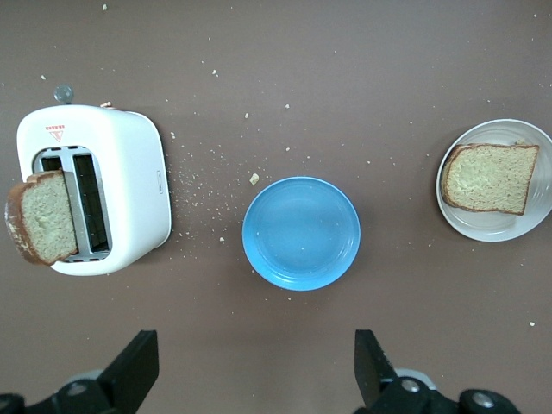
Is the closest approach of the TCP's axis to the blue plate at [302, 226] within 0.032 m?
no

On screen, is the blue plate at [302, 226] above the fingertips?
Yes.

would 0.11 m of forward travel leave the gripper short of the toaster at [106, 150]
yes

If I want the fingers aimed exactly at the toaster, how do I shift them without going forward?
Shift it 0.204 m left and 0.115 m up.

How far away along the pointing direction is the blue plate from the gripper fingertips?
Looks like 0.415 m.

